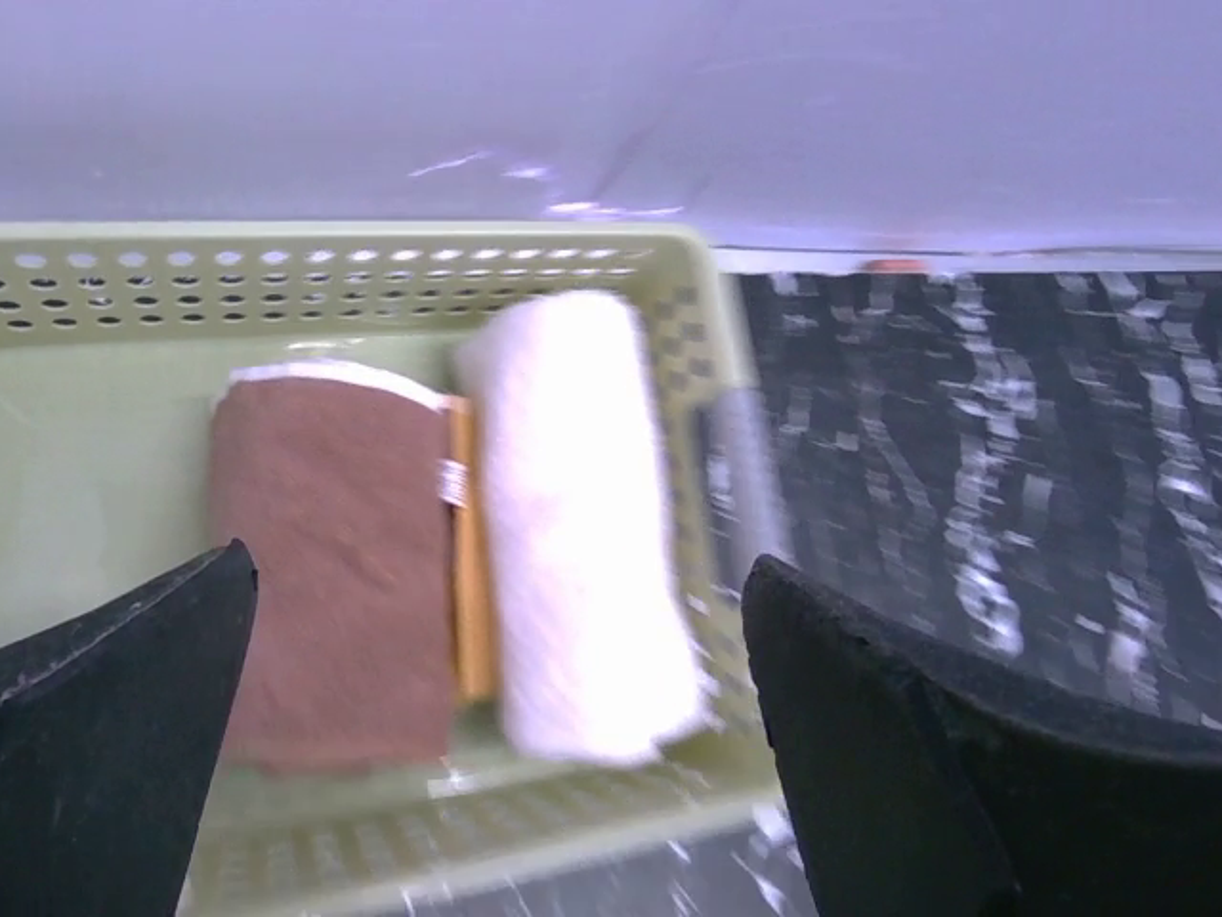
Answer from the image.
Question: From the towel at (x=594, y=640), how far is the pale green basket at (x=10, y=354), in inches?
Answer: Around 9.3 inches.

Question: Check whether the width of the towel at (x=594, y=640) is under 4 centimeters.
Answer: no

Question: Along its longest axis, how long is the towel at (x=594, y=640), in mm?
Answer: 166 millimeters or so.

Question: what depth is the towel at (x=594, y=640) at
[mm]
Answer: It's about 287 millimeters away.

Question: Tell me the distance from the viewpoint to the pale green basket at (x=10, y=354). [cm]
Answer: Close to 29.9 centimeters.

